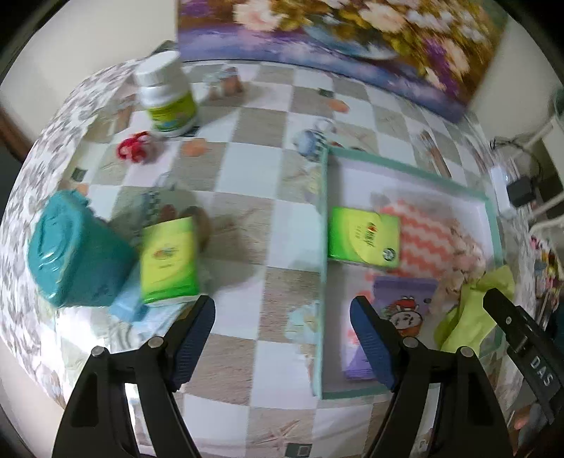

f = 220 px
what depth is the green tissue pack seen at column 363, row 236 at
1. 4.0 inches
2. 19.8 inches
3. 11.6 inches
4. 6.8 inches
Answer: 4
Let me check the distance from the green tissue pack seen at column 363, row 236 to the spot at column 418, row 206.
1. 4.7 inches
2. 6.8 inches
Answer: 1
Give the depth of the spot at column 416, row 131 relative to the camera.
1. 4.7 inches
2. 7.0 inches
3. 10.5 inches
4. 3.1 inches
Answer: 3
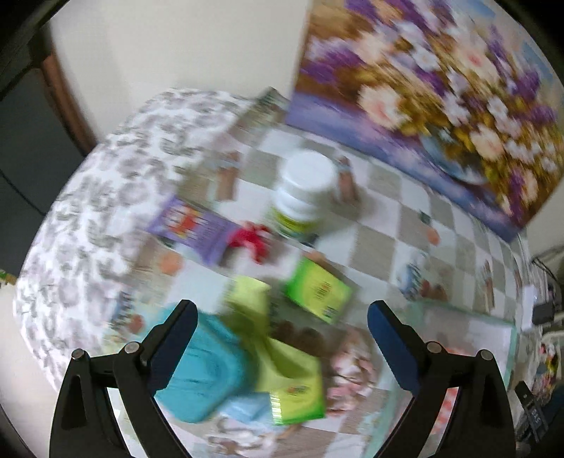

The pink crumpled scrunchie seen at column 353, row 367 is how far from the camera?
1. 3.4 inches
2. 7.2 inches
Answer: 2
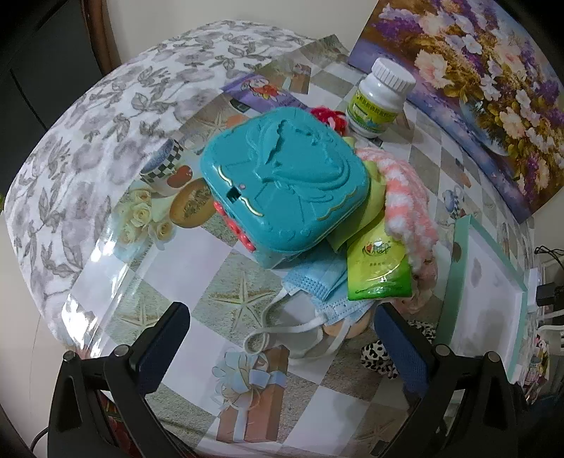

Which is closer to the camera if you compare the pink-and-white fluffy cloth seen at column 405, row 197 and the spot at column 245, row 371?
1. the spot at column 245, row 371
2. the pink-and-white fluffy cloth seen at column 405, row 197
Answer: 2
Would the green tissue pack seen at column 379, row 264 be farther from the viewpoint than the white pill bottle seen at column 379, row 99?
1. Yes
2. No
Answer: 2
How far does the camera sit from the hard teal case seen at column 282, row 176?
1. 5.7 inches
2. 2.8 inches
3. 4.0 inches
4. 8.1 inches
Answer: 3
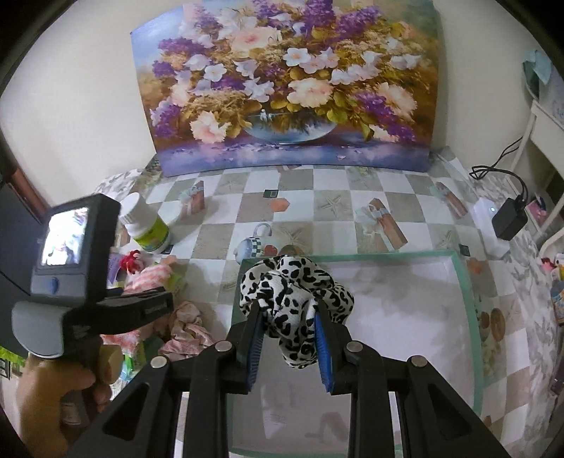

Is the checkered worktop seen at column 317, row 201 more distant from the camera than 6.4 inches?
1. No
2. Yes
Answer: 2
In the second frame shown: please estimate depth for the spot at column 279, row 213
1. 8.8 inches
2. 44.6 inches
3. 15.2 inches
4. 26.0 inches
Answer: 1
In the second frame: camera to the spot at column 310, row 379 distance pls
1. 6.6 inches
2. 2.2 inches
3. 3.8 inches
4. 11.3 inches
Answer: 1
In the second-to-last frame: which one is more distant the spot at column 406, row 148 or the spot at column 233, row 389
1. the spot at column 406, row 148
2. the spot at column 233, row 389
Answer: 1
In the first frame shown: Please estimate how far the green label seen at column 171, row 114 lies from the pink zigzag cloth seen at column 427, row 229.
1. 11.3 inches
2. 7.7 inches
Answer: 1
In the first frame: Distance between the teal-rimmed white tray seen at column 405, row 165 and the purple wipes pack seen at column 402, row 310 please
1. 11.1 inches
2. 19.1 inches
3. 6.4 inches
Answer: 3
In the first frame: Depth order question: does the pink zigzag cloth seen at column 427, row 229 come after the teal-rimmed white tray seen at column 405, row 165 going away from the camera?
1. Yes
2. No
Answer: 2
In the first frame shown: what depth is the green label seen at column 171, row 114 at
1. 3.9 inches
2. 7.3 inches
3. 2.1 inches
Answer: 2
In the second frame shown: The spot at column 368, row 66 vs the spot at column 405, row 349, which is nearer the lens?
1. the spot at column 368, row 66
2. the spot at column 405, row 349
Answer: 2
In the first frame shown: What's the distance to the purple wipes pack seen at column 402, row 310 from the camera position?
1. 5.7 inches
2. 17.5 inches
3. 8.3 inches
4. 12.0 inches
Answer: 1
